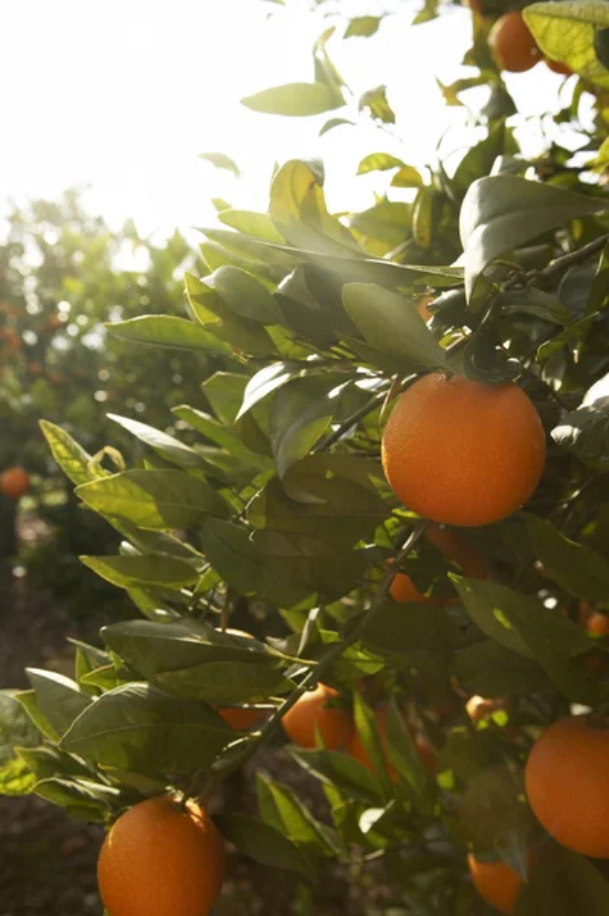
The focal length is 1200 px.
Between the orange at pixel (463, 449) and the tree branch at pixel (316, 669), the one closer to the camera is the orange.
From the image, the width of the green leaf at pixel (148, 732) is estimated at 4.6 centimeters.
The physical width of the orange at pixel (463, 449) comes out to 7.6 centimeters.
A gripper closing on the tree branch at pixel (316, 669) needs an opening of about 0.6 centimeters.
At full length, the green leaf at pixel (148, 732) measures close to 8.4 centimeters.
